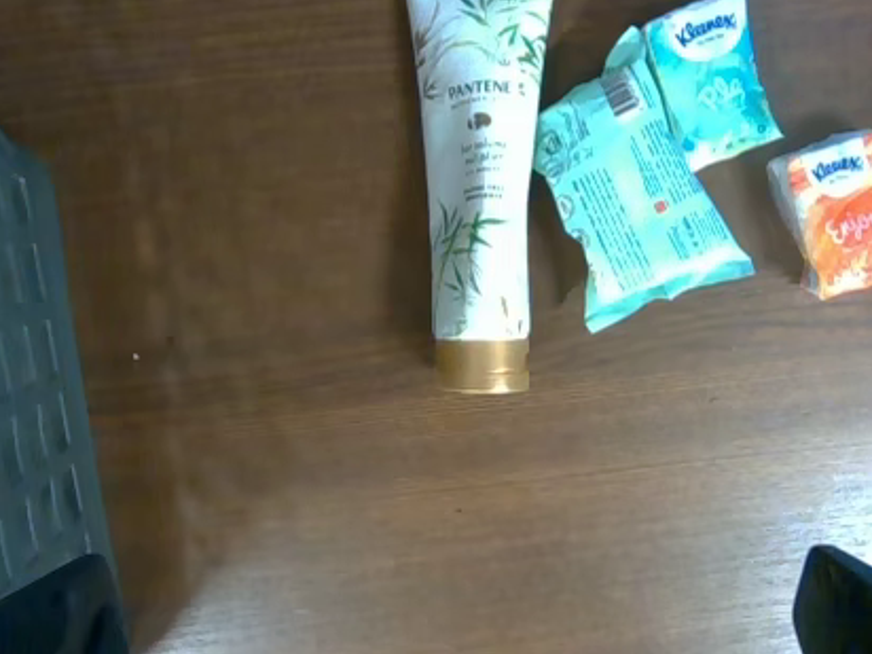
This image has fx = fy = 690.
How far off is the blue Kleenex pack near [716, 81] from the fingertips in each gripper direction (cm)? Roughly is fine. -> right 12, up 4 and forward 27
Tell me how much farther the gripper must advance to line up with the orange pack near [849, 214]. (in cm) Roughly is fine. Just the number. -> 26
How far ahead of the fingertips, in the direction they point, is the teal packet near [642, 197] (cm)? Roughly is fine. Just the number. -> 25
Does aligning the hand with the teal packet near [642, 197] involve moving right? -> yes
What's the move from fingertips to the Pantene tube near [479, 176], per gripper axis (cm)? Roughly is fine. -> right 1, up 0 and forward 25
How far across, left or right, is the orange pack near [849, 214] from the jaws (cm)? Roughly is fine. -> right 19
